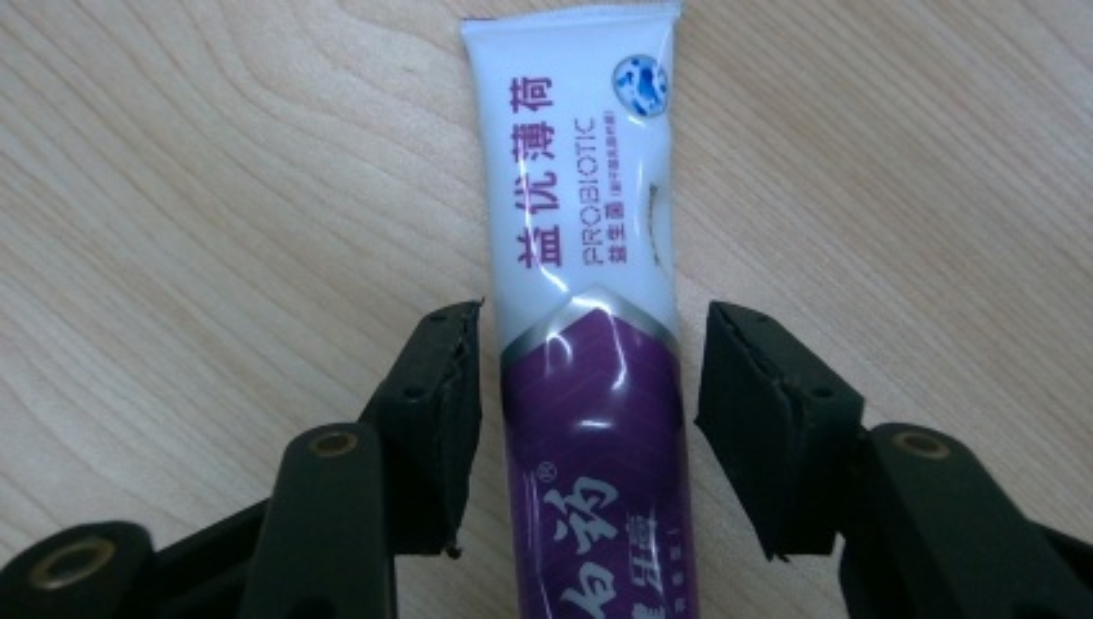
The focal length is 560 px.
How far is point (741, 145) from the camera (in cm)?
12.3
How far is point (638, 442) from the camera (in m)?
0.099
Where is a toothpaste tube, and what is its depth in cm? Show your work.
Location: (570, 65)
Edge pixels: (499, 315), (674, 310)
Size in the image = √((674 - 499)² + (315 - 310)²) = 175 px
Actual size ≈ 3.3 cm
Distance = focal length · actual size / size in the image = 560 · 3.3 / 175 = 10.6 cm
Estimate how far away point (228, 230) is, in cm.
12.1
